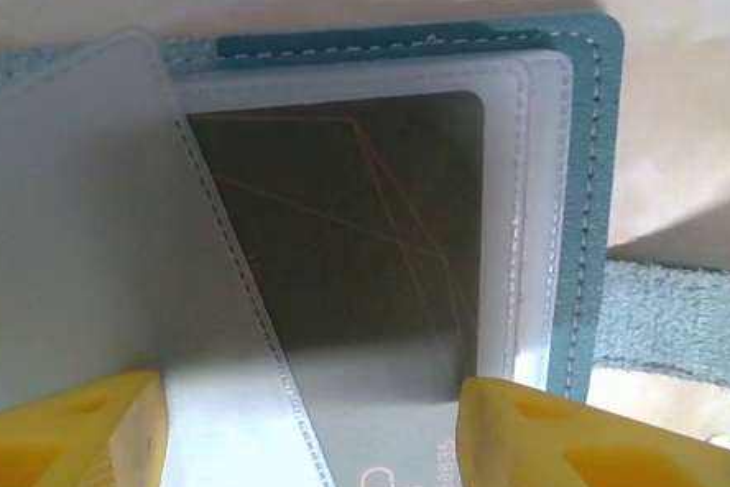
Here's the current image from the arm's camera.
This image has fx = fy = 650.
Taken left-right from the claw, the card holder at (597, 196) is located 0.045 metres to the right.
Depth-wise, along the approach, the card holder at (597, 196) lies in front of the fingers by 0.020 metres.
